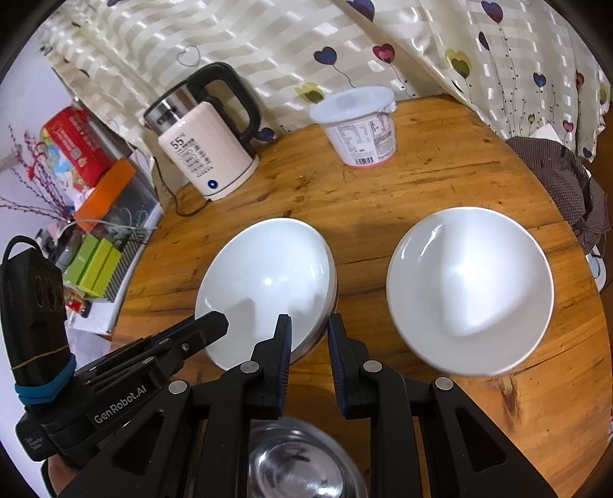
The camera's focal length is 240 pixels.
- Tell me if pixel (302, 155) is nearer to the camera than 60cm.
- yes
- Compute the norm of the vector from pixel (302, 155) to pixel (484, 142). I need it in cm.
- Close to 31.1cm.
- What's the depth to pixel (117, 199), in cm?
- Maybe 53.3cm.
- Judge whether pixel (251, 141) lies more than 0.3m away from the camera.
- yes
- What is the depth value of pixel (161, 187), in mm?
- 536mm or so.
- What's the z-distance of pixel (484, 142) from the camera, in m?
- About 0.236m.
